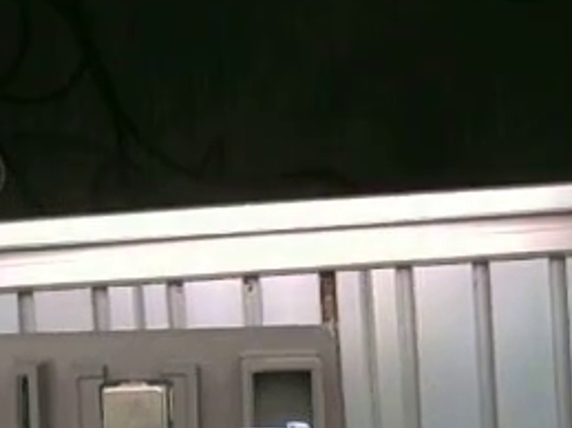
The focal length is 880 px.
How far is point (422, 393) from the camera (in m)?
0.458
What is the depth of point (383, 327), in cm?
45.7
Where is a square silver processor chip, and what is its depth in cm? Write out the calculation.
Location: (135, 407)
Edge pixels: (102, 416), (168, 416)
Apparent size = 168 - 102 = 66 px
Actual size: about 3.4 cm
Distance from the camera = focal length * actual size / apparent size = 880 * 3.4 / 66 = 45.3 cm
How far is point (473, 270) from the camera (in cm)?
45.8
